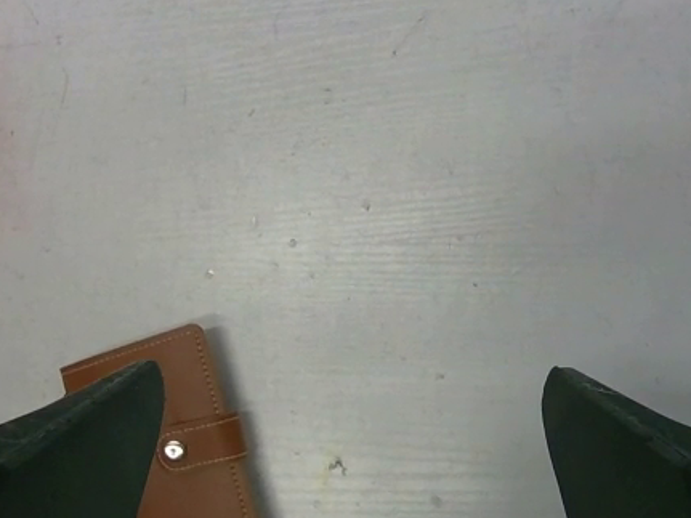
The range from the camera to the surface at 616,191 is 253 mm.
Looking through the camera, the surface at 422,242 is about 272 mm away.
The surface at 165,2 lies at roughly 314 mm from the camera.
The camera's distance to the surface at 356,40 comes out to 287 mm.
The 3D distance between the surface at 616,191 and the surface at 148,275 comes to 213 mm.
From where the picture was taken, the surface at 148,275 is about 304 mm away.
The distance of the surface at 356,40 from the surface at 422,242 is about 96 mm.
